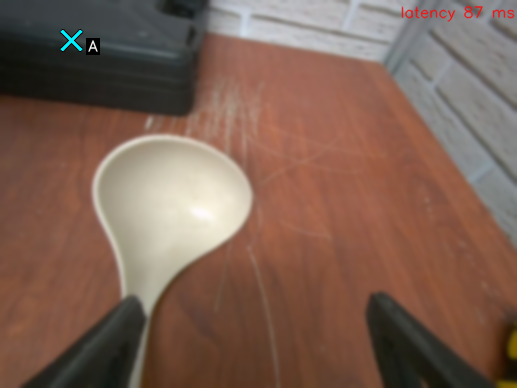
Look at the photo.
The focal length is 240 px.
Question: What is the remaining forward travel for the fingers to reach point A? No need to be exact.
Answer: ~135 mm

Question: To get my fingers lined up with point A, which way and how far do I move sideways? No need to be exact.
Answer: left 140 mm

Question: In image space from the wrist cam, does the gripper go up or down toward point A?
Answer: up

